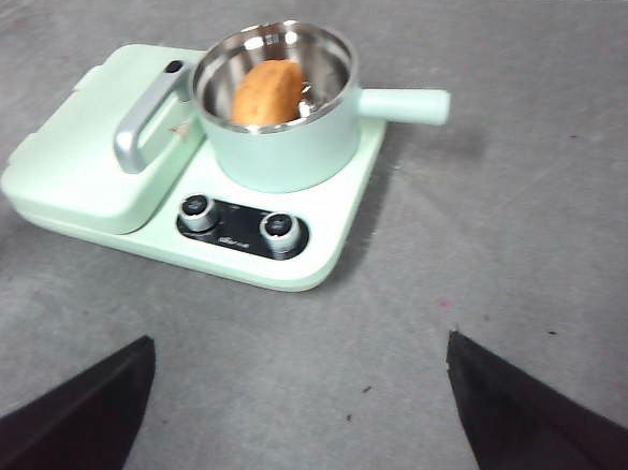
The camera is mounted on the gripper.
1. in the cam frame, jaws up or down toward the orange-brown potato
up
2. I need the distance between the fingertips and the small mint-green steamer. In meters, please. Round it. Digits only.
0.31
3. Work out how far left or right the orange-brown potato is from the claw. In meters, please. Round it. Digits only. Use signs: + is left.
+0.03
